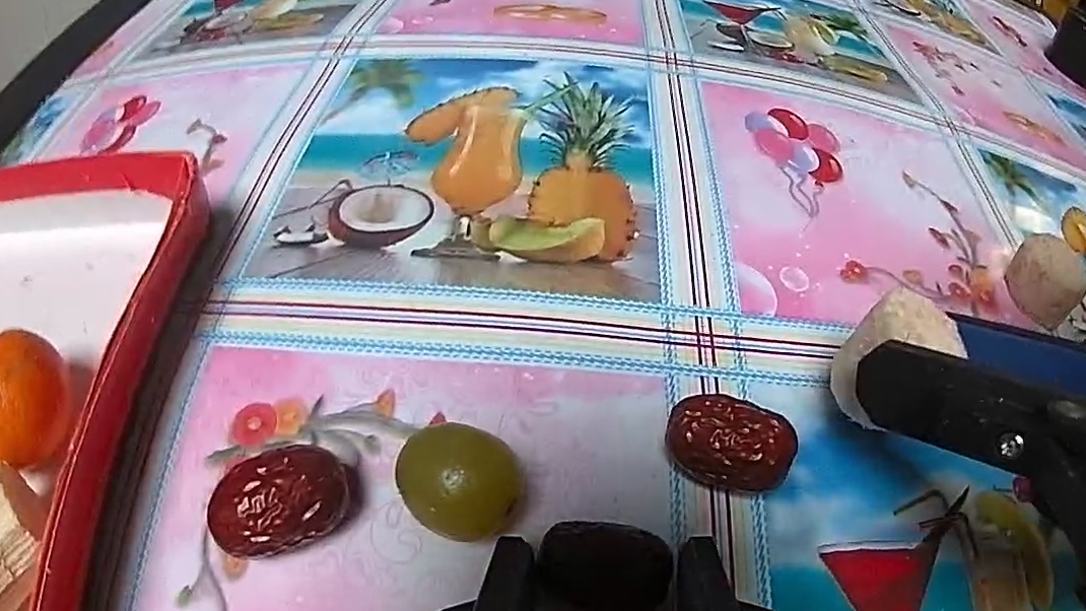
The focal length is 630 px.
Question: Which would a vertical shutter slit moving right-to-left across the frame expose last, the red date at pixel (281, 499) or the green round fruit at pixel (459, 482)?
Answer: The red date

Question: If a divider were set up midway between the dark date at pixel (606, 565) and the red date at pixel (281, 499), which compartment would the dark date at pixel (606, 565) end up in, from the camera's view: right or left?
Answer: Right

